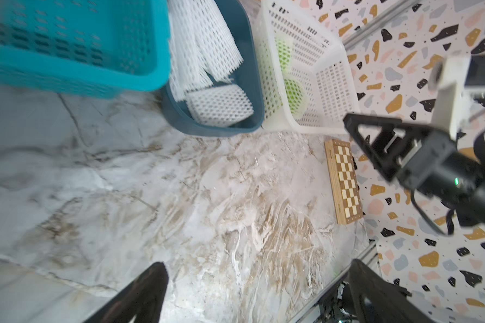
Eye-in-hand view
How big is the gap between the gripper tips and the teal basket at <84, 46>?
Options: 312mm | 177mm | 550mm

312mm

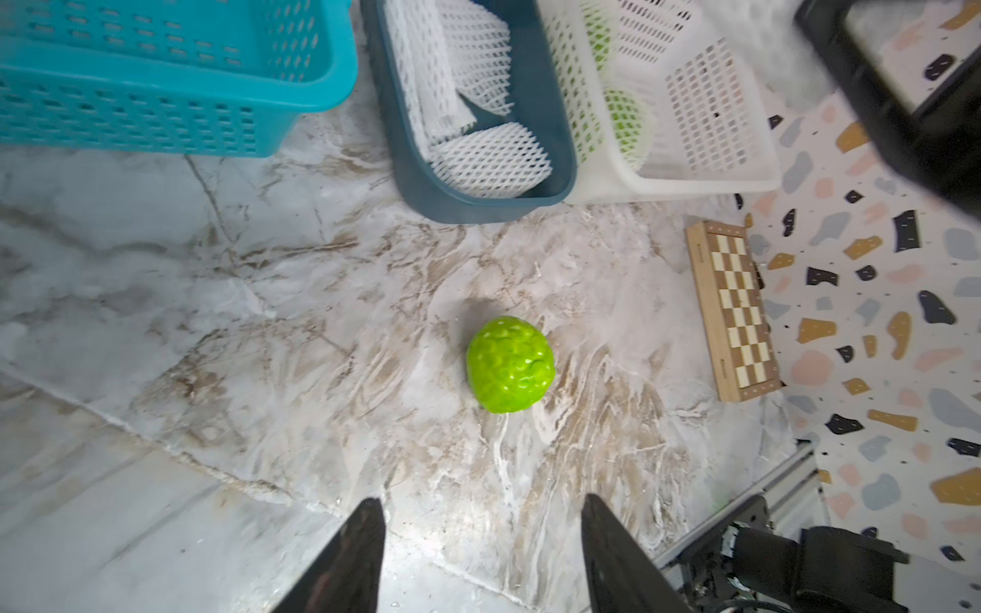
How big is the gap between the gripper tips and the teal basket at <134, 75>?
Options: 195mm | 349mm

195mm

